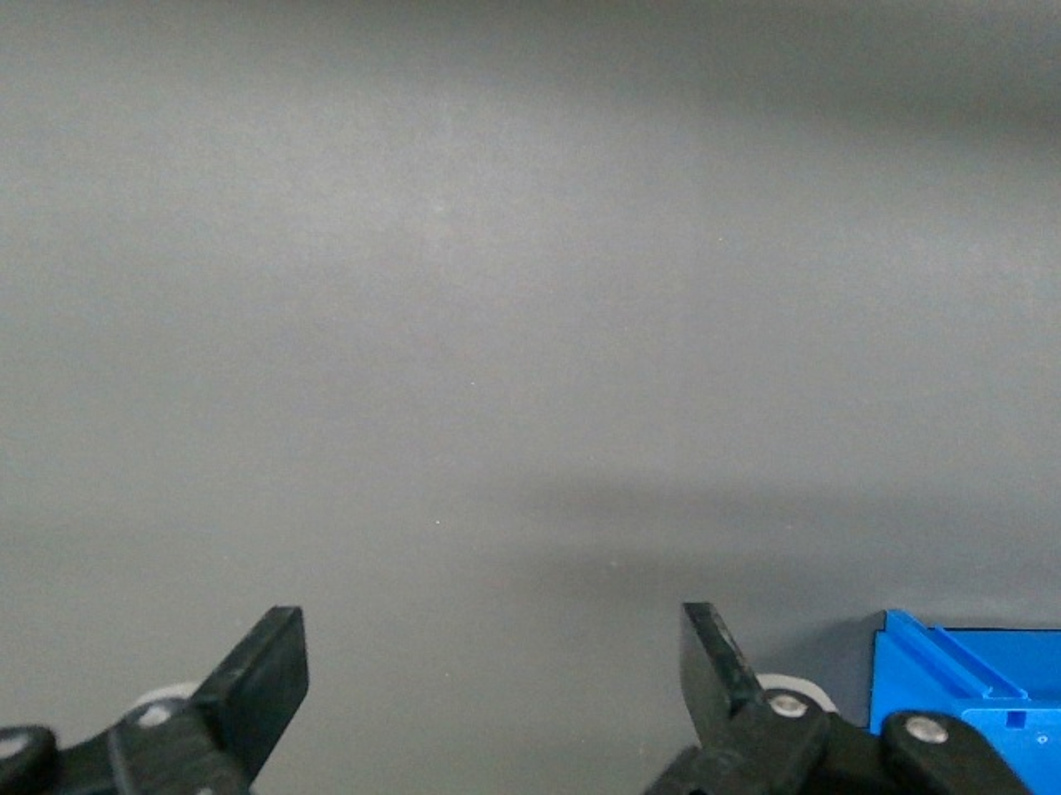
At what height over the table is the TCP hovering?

about 389 millimeters

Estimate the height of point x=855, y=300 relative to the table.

about 0 millimeters

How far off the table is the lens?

about 544 millimeters

